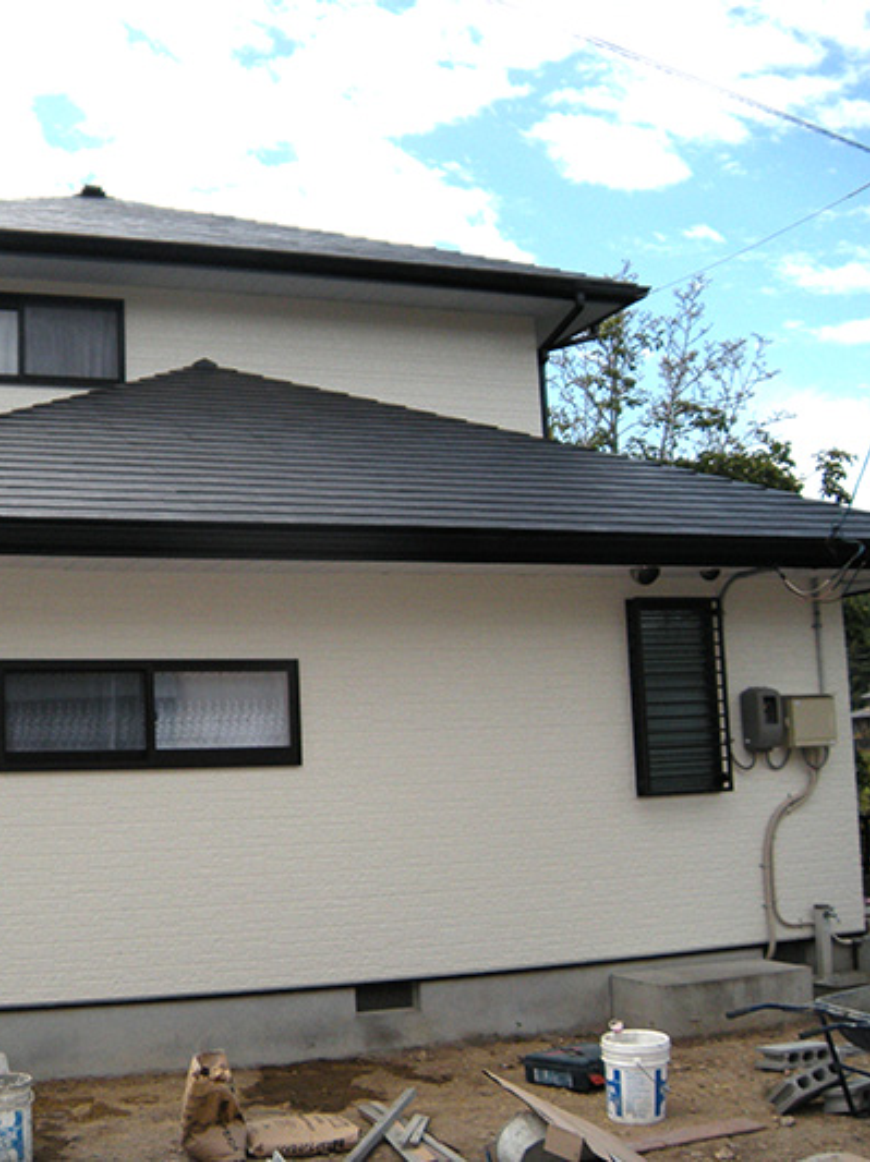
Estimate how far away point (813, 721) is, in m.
9.694
